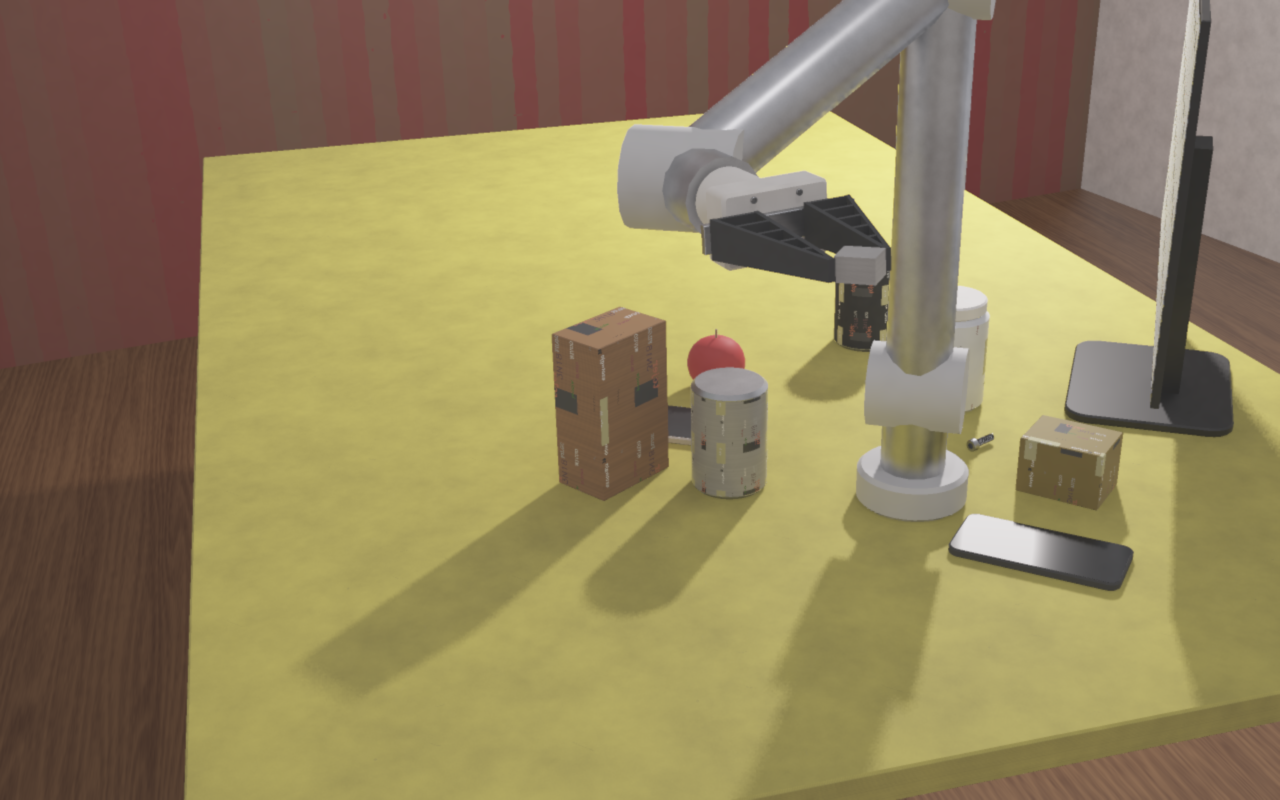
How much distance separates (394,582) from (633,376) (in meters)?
0.299

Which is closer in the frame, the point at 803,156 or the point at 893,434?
the point at 893,434

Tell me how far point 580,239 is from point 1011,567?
1.043m

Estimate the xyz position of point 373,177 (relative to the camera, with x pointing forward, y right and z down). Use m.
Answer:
(2.487, -0.456, -0.380)

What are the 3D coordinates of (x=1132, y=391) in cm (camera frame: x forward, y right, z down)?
(158.5, 53.7, -0.9)

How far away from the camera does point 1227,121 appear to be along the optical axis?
4772 mm

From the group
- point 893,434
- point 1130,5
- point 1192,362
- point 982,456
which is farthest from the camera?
point 1130,5

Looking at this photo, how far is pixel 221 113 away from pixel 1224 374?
3.197 metres

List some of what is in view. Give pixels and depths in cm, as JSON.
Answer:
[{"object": "can", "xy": [729, 433], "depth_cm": 137.0}, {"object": "bolt", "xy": [979, 442], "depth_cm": 148.4}]

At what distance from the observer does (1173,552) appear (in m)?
1.293

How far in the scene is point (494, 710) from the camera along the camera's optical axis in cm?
110.5

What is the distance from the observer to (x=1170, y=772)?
2413 mm

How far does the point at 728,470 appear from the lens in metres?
1.386

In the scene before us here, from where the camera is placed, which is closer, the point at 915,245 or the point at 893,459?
the point at 915,245

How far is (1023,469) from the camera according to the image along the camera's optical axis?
139.2 centimetres

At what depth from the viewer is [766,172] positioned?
8.055ft

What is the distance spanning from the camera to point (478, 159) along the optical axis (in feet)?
8.458

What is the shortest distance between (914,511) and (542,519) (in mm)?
348
